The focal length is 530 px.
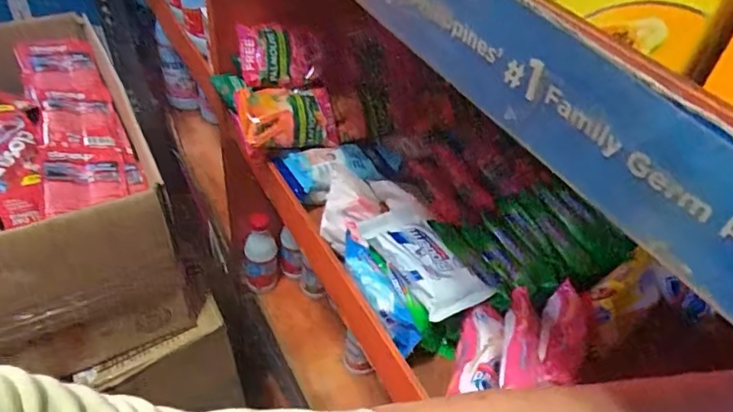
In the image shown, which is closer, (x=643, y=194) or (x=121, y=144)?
(x=643, y=194)

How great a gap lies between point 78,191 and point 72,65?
24.3 cm

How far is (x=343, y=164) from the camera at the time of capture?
0.514m

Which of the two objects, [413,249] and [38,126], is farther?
[38,126]

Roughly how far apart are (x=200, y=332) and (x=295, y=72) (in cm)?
31.0

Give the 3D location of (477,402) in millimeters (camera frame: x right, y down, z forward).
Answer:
(56, 99, 269)

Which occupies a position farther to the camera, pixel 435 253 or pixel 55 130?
pixel 55 130

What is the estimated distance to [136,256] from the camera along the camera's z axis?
1.615 feet

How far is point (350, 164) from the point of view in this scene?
1.705 feet

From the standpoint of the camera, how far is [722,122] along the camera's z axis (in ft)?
0.458

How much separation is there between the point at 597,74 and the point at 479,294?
25.8 cm

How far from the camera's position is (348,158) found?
52.7 centimetres

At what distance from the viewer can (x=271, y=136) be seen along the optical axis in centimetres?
49.6

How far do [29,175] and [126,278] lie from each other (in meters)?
0.143

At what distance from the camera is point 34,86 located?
2.142ft

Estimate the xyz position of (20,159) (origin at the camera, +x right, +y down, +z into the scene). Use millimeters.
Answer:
(-343, -46, 527)

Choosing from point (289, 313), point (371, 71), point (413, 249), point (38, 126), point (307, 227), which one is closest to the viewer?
point (413, 249)

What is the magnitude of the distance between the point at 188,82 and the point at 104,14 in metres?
0.191

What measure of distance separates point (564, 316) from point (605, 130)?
26.9 cm

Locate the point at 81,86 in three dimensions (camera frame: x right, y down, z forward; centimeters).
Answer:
(-35.4, -14.8, 66.1)

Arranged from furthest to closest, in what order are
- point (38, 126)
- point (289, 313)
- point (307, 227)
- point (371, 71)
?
point (289, 313) → point (38, 126) → point (371, 71) → point (307, 227)

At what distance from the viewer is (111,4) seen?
2.765ft

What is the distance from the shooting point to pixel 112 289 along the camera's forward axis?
498 millimetres
